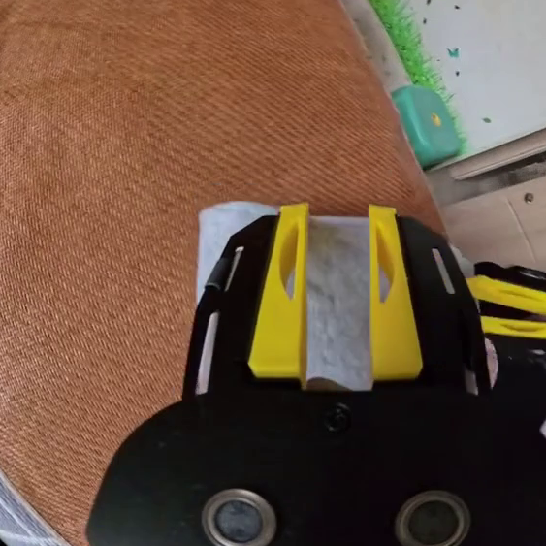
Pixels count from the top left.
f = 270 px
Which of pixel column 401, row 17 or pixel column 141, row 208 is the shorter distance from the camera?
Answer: Of pixel column 401, row 17 and pixel column 141, row 208, the lower depth value goes to pixel column 141, row 208.
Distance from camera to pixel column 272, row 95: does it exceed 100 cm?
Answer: nope
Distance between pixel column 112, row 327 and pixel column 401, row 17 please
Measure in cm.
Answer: The vector from pixel column 112, row 327 to pixel column 401, row 17 has a length of 269.4 cm.
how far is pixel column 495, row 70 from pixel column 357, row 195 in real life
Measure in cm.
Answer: Measured in 3D, the distance from pixel column 357, row 195 to pixel column 495, row 70 is 178.3 cm.
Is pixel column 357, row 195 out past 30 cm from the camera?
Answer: yep
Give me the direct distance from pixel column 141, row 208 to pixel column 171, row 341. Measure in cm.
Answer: The straight-line distance between pixel column 141, row 208 and pixel column 171, row 341 is 20.9 cm.
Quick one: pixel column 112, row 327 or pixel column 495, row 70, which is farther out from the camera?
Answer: Ranking pixel column 495, row 70 and pixel column 112, row 327 by depth, the farther comes out as pixel column 495, row 70.
